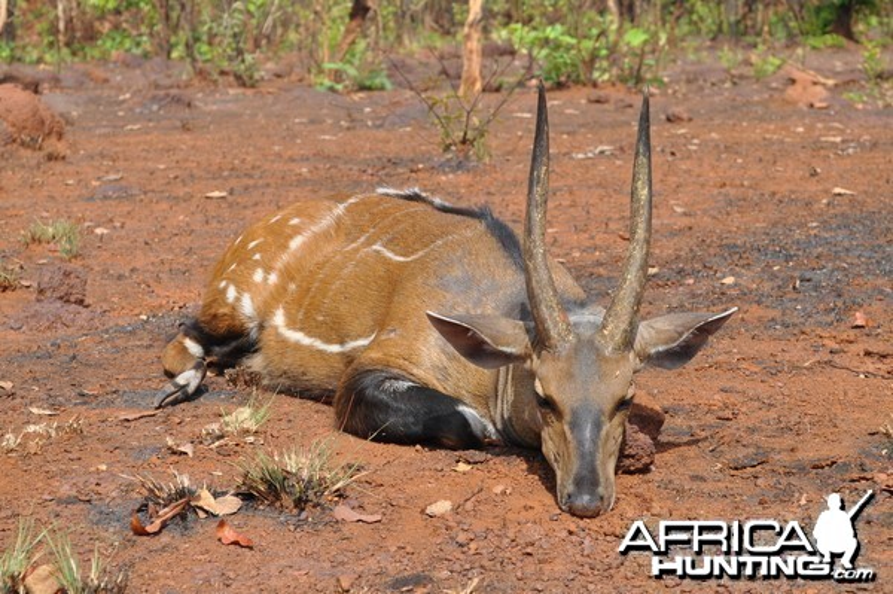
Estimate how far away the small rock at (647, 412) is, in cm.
505.5
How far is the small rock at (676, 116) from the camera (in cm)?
1368.0
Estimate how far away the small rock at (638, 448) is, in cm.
471.9
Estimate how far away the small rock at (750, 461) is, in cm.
494.5
